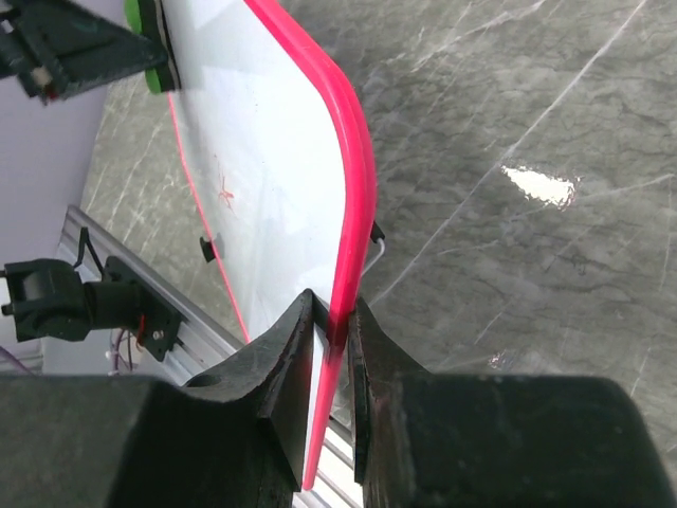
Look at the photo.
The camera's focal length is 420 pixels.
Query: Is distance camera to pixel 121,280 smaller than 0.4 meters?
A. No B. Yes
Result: A
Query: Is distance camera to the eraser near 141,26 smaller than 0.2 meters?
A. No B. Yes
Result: A
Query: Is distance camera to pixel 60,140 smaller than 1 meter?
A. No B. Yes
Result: B
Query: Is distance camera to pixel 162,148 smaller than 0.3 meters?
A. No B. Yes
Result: A
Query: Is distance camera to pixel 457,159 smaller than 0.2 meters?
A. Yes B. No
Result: B
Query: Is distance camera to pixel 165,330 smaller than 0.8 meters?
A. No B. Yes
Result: B
